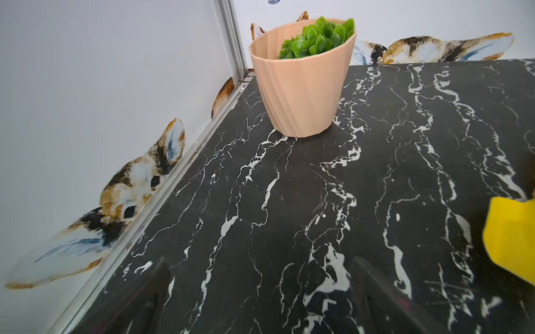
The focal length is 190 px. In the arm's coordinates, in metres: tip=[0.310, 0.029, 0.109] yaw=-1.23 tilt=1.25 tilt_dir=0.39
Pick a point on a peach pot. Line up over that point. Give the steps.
Peach pot: pixel (299, 85)
Spot straight below the gripper: (279, 307)
Offset right in the image ≈ 0.046 m
Offset up in the image ≈ 0.182 m
Image right, in the arm's axes = (cos(yaw), sin(yaw)) = (cos(-1.23), sin(-1.23)) = (0.334, -0.942)
Image up, in the arm's axes = (-sin(yaw), cos(yaw)) = (0.942, 0.334)
Move = offset right × image right + offset up × image up = 0.046 × (0.334, -0.942) + 0.182 × (0.942, 0.334) = (0.187, 0.017) m
Target = tip + move = (0.310, 0.029) + (0.187, 0.017) = (0.497, 0.046) m
Length of the move = √(0.187² + 0.017²) = 0.188 m
Lined up before the move (within 0.02 m)? 0.188 ≥ 0.02, so no
